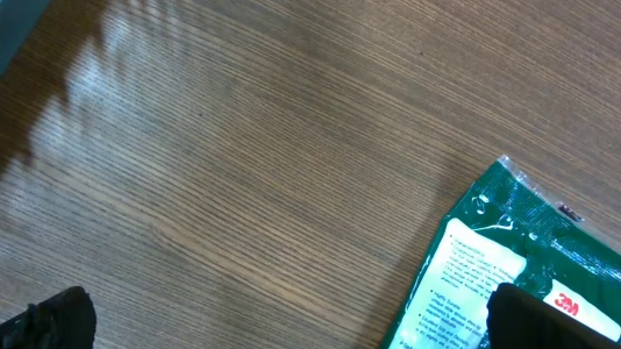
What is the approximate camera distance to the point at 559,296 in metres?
0.23

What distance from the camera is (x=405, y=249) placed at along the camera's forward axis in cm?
22.9

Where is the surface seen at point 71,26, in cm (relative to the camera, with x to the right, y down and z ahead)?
(-13.2, -8.2, 20.0)

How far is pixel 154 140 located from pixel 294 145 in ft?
0.26

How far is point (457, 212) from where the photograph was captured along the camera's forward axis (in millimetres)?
232

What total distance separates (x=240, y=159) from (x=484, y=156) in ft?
0.50

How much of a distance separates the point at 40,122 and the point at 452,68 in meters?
0.24

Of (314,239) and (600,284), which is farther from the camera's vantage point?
(600,284)

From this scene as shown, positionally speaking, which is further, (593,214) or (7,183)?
(593,214)

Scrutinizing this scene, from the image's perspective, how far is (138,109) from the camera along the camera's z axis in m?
0.20

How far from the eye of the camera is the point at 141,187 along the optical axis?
0.662 feet

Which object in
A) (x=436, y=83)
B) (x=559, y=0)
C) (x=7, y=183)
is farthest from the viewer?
(x=559, y=0)

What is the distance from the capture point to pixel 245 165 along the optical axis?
21.4 cm

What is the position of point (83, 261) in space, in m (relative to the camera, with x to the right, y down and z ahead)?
(-0.121, 0.046, 0.194)

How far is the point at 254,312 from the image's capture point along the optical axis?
0.687ft

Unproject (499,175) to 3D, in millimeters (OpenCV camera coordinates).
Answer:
(117, 0, 240)

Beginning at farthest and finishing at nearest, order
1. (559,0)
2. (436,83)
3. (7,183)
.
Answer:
1. (559,0)
2. (436,83)
3. (7,183)

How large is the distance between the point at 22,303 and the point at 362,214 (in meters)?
0.19

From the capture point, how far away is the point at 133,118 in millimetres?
203

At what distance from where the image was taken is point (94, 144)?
19.8 centimetres

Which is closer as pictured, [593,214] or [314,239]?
[314,239]

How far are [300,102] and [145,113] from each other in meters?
0.09

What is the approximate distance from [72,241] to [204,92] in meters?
0.11
